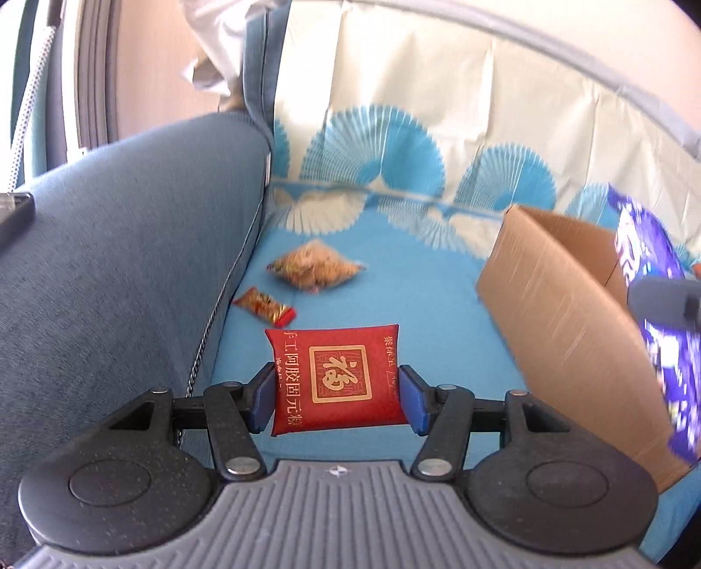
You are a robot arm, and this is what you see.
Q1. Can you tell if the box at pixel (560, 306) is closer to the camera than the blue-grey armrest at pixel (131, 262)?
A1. No

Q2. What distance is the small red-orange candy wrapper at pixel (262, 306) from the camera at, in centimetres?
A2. 32.2 cm

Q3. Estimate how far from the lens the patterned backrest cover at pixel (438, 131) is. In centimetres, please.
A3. 53.7 cm

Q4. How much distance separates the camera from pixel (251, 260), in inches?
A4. 16.0 in

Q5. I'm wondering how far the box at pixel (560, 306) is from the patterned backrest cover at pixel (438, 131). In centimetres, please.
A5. 42.8 cm

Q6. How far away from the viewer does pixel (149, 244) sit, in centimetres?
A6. 16.4 cm

